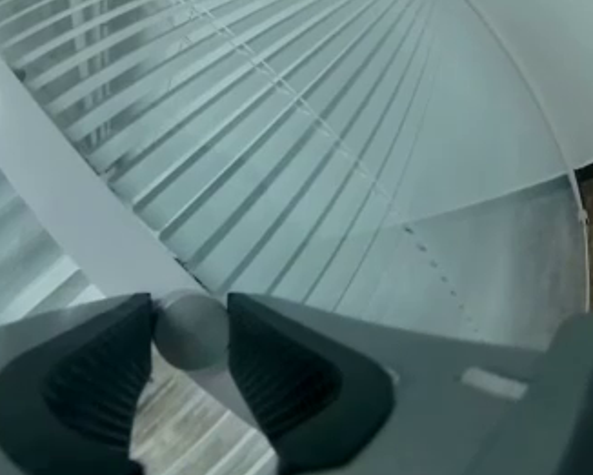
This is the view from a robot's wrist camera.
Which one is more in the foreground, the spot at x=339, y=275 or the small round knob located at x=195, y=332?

The small round knob located at x=195, y=332.

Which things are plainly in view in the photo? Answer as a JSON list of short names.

["black gripper fingers", "round grey knob-like object", "pale slats", "long pale bar", "thin beaded cord or chain"]

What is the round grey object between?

The two black gripper fingers

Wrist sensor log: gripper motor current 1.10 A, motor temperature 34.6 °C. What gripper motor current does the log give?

1.10 A

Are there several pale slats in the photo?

Yes, there are several.

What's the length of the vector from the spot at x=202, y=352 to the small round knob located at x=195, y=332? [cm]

About 0.9cm.

